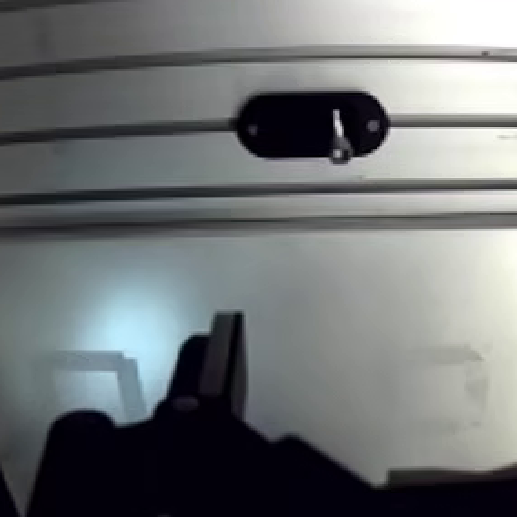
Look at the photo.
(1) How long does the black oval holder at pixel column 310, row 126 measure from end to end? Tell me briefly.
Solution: Around 0.107 meters long.
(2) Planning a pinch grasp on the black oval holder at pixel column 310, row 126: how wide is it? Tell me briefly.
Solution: Just about 0.045 meters.
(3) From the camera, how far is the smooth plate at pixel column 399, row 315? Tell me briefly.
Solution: Maybe 0.551 meters.
